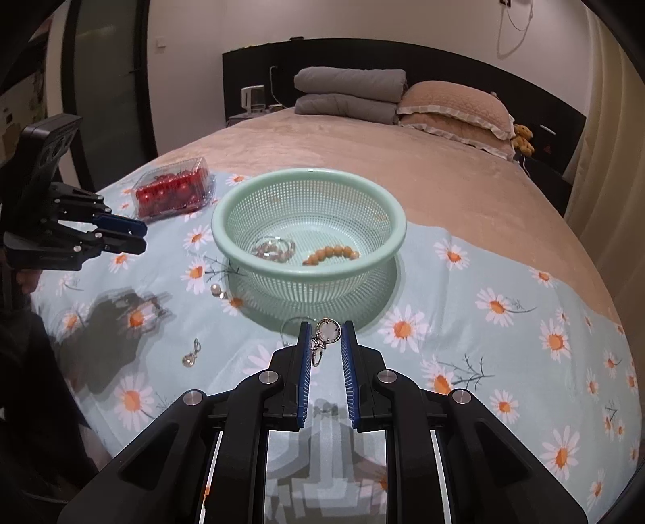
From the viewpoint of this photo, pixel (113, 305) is 23.1 cm away.
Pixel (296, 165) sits 53.5 cm from the camera.
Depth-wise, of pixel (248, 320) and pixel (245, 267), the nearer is pixel (245, 267).
